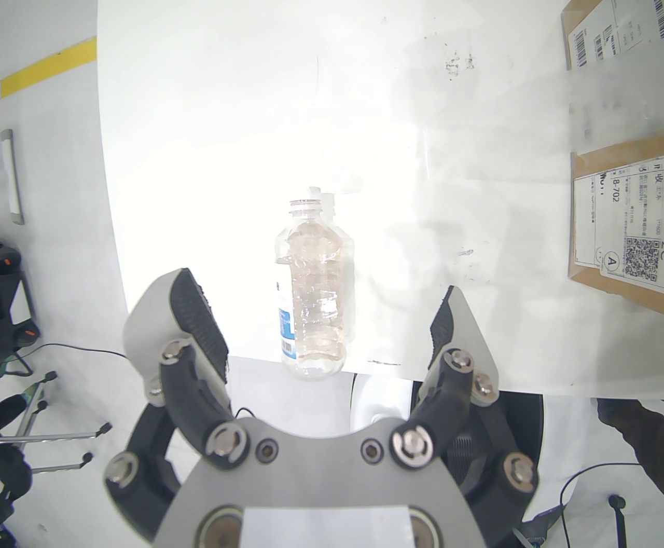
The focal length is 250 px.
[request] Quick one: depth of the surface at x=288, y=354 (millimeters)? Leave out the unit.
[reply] 235
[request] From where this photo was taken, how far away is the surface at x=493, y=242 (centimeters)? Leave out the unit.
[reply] 23.1
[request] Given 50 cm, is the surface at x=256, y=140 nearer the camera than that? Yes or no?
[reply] yes
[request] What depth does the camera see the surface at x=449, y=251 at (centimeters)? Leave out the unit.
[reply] 24.2
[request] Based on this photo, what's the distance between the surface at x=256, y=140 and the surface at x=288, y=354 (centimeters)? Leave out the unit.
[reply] 22.0
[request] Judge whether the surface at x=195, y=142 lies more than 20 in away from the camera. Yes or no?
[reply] no
